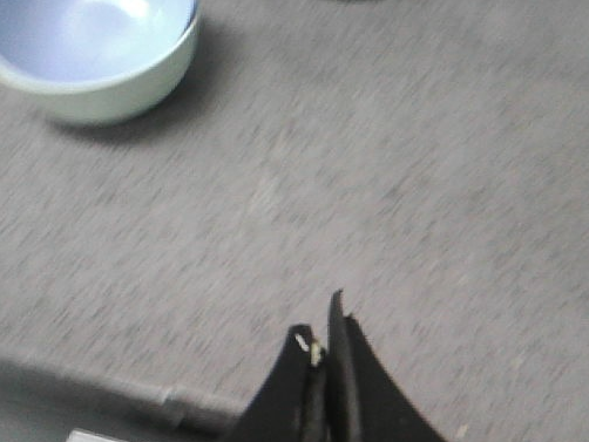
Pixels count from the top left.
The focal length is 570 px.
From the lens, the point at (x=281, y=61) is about 42.0 centimeters away.
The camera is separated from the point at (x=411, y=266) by 31.5 centimeters.
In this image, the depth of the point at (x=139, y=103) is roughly 35.5 centimeters.
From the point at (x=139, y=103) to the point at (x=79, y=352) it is 14.9 centimeters.
